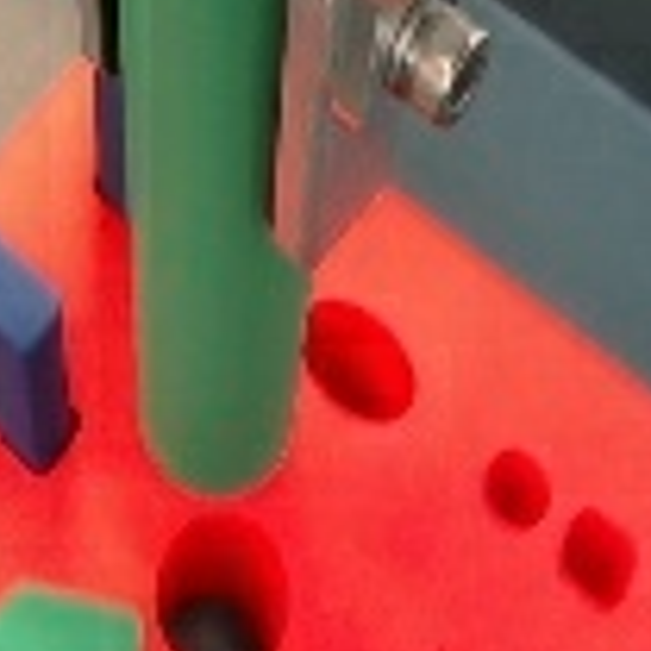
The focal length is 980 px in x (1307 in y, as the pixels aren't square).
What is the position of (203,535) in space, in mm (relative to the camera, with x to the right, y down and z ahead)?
(-35, 45, 276)

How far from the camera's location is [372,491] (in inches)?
11.05

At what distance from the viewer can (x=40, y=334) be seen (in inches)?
8.88

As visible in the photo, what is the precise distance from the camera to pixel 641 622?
0.919 ft

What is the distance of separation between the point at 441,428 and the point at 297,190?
168mm

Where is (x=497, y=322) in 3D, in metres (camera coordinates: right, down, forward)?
(0.052, -0.001, 0.311)

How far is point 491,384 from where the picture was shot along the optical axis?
301mm

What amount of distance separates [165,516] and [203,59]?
0.157 metres

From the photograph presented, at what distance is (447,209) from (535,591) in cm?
14.1

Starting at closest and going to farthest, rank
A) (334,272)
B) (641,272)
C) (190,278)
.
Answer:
(190,278) < (334,272) < (641,272)

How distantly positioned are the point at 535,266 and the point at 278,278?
241 mm

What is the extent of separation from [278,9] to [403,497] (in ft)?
0.568

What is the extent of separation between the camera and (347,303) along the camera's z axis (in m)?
0.304

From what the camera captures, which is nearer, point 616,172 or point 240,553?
point 240,553

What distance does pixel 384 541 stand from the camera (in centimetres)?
27.5

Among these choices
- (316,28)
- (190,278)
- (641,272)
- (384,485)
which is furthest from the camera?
(641,272)

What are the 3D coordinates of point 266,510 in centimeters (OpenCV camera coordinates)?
(-1.7, 3.8, 27.2)

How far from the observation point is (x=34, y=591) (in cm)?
15.0

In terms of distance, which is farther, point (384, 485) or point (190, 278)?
point (384, 485)

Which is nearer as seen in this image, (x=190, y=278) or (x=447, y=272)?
(x=190, y=278)

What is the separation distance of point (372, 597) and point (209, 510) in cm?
4.7

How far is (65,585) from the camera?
25.3 cm

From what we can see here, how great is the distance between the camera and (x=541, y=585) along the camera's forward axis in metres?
0.279
